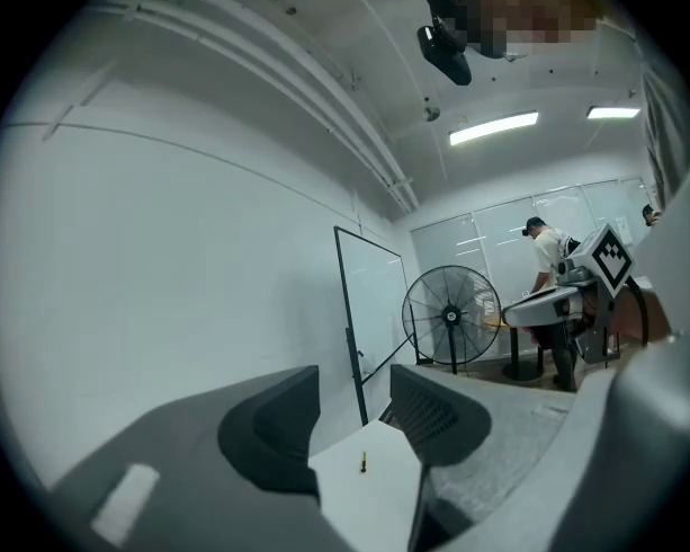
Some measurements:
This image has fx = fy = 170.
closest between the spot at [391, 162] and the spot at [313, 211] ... the spot at [313, 211]
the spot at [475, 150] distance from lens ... 1.96 m
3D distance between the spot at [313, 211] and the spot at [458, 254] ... 2.17 m
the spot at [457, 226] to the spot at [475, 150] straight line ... 1.39 m
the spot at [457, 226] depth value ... 2.24 m
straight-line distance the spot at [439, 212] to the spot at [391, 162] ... 1.28 m
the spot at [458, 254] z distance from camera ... 2.24 m
